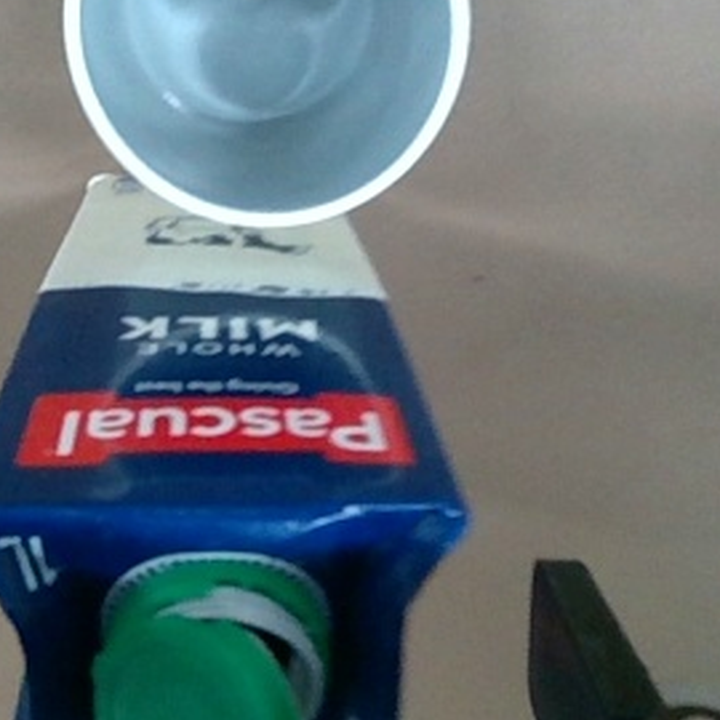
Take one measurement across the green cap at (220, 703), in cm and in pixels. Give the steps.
Real size ≈ 2.6 cm
Opposite edges: (96, 702), (302, 705)
Size in pixels = sqrt((302 - 96)^2 + (705 - 702)^2) = 206 px
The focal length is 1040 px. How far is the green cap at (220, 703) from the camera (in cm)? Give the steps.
Distance = focal length * real size / size in pixels = 1040 * 2.6 / 206 = 13.1 cm
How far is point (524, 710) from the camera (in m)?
0.375
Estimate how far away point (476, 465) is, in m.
0.345
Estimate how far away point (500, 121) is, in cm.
31.3
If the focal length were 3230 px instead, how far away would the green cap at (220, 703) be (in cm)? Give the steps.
Distance = focal length * real size / size in pixels = 3230 * 2.6 / 206 = 40.8 cm
